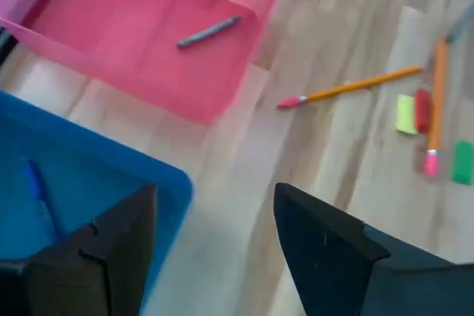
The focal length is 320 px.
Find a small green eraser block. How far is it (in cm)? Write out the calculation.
Position in the image: (463, 170)
Edge pixels: (461, 184), (467, 141)
Apparent size = √((467 − 461)² + (184 − 141)²) = 43 px
Actual size ≈ 5.1 cm
Depth = focal length × actual size ÷ apparent size = 320 × 5.1 ÷ 43 = 38.0 cm
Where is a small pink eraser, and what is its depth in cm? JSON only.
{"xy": [430, 167], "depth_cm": 34.0}
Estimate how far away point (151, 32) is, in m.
0.375
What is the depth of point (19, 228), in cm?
30.2
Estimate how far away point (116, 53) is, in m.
0.363
